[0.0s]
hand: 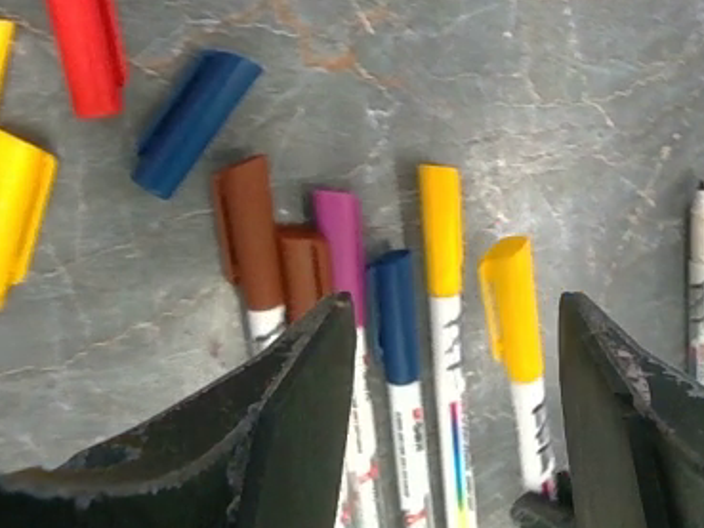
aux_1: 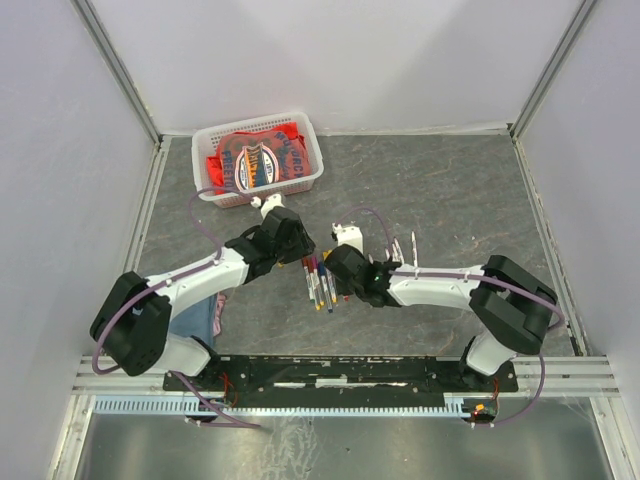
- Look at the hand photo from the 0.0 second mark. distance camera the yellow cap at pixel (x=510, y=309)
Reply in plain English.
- The yellow cap at pixel (x=510, y=309) has a depth from the camera of 19.6 centimetres.
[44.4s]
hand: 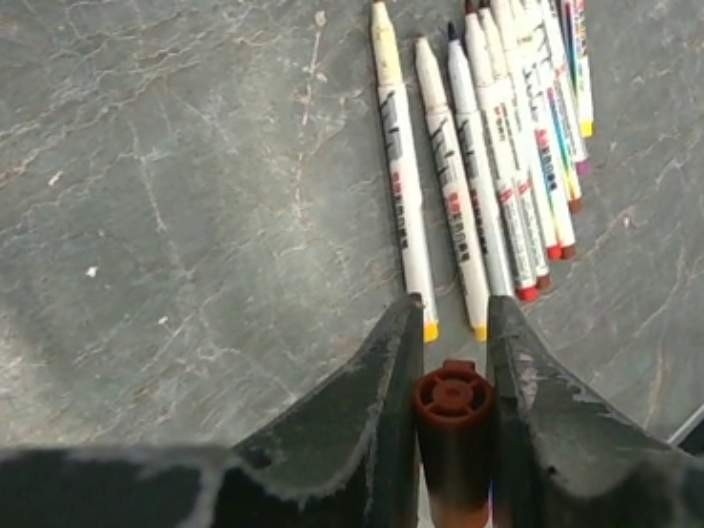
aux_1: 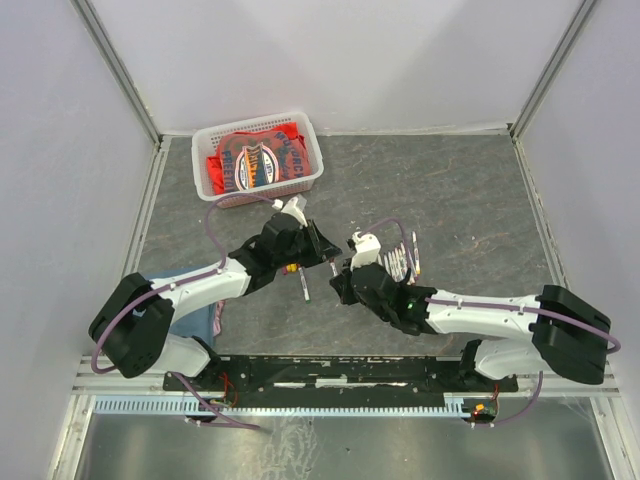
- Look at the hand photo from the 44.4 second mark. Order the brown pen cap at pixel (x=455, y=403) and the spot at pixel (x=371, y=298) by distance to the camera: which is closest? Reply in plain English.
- For the brown pen cap at pixel (x=455, y=403) versus the spot at pixel (x=371, y=298), closer to the camera is the brown pen cap at pixel (x=455, y=403).
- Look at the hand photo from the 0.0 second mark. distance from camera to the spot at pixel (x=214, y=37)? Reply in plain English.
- Seen from the camera, the spot at pixel (x=214, y=37) lies at a depth of 19.7 centimetres.
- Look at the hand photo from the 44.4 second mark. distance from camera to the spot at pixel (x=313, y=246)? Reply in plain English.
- Relative to the camera, the spot at pixel (x=313, y=246) sits at a depth of 26.3 centimetres.
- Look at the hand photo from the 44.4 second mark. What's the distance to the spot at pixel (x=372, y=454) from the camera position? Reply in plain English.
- Judging by eye, the spot at pixel (x=372, y=454) is 7.6 centimetres from the camera.
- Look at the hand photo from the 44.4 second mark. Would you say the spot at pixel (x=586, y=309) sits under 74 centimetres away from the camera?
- yes
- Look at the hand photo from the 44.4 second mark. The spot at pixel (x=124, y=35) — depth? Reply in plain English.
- The z-distance from the camera to the spot at pixel (x=124, y=35) is 21.3 centimetres.
